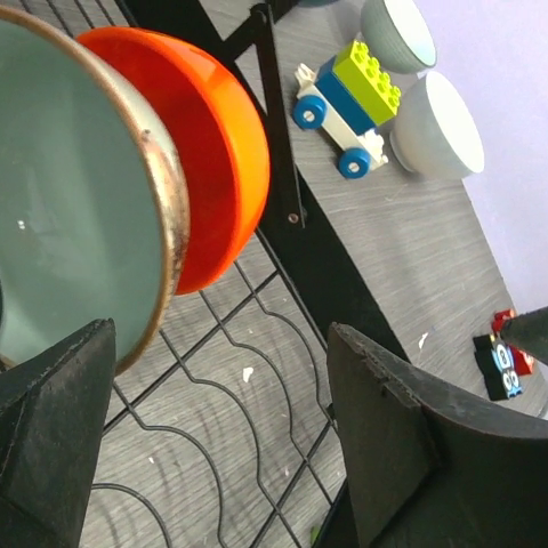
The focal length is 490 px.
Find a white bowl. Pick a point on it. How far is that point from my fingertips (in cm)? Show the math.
Where the fingertips would meet: at (220, 336), depth ~ 14.9 cm
White bowl: at (435, 137), depth ~ 49.0 cm
Forward = object depth - fingertip depth = 49.0 - 14.9 = 34.1 cm
Right of the fingertips ~ 20.9 cm
Down from the fingertips ~ -15.7 cm
Total distance = sqrt(forward**2 + right**2 + down**2) = sqrt(34.1**2 + 20.9**2 + (-15.7)**2) = 43.0 cm
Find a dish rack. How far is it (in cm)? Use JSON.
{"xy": [243, 442], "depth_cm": 27.4}
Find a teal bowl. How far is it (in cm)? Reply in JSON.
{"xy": [27, 147], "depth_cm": 17.8}
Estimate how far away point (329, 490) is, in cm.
30.6
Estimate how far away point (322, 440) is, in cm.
31.6
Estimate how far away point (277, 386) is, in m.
0.308
